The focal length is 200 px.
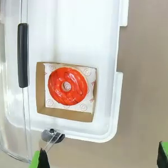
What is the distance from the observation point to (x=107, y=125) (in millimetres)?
484

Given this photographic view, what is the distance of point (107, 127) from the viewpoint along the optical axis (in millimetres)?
484

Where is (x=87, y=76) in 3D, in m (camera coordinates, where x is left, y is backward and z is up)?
(-0.007, -0.449, 0.017)

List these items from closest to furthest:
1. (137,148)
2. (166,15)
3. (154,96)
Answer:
(166,15), (154,96), (137,148)

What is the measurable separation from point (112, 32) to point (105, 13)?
1.75 inches

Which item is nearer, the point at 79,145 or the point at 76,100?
the point at 76,100

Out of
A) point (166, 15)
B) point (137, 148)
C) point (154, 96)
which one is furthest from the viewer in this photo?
point (137, 148)

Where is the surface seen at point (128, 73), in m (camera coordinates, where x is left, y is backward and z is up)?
(-0.101, -0.449, 0.025)

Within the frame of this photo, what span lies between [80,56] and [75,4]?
11.7 centimetres

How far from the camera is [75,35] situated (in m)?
0.447

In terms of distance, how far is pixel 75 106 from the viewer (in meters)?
0.489

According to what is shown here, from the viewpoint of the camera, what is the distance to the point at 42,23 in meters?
0.456

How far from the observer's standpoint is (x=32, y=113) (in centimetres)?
50.9

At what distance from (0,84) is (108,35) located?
0.246 m

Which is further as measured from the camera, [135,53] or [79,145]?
[79,145]

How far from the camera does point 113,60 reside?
443mm

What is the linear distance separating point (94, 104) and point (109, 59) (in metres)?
0.115

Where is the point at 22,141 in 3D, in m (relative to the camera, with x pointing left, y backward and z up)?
(0.115, -0.351, -0.106)

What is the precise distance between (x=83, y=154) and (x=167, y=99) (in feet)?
0.880

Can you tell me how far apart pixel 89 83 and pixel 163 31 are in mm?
203

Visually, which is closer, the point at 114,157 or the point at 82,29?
the point at 82,29

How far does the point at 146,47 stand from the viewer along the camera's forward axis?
1.395 ft

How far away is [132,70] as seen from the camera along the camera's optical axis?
446mm
